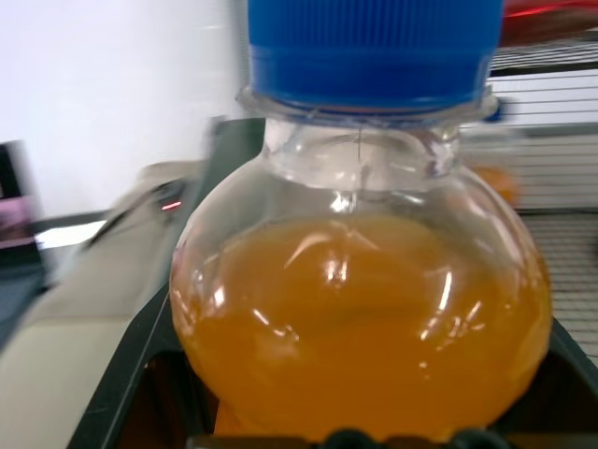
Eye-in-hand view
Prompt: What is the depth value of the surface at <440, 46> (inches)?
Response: 2.0 in

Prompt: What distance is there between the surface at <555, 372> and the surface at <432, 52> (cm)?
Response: 6.0 cm

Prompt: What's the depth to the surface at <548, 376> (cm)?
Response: 6.7 cm

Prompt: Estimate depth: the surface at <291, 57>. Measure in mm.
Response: 59 mm

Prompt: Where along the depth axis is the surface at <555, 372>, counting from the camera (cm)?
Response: 6.6 cm

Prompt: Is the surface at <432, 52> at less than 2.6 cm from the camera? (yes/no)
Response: No

